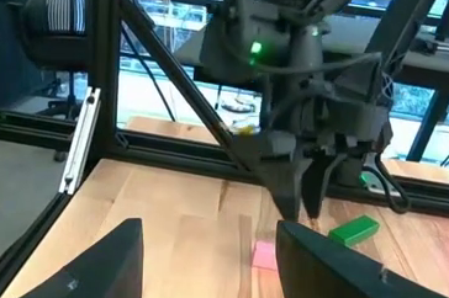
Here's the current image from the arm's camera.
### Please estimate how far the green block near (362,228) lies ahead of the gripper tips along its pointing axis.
344 millimetres

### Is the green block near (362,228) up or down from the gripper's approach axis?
down

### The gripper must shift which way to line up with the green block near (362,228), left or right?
right

